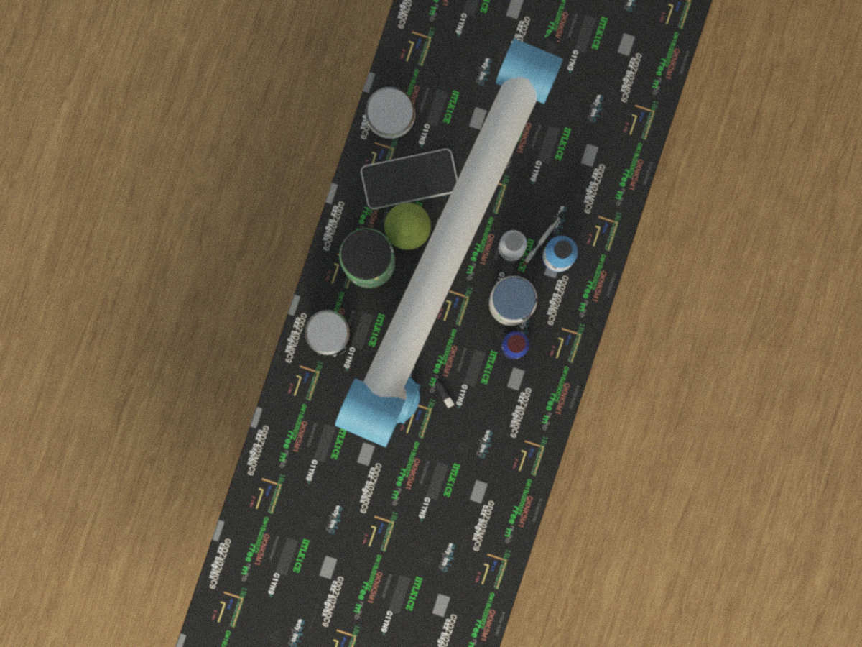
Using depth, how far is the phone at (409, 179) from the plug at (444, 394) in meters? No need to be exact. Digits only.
0.4

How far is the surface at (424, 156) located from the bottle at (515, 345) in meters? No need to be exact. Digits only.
0.4

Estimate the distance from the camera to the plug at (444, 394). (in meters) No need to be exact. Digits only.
3.4

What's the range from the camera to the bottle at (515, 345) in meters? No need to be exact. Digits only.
3.3

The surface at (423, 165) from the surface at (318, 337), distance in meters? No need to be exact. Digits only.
0.4

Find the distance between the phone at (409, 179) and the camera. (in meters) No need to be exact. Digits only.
3.4

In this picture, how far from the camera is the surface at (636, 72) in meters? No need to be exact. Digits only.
3.4

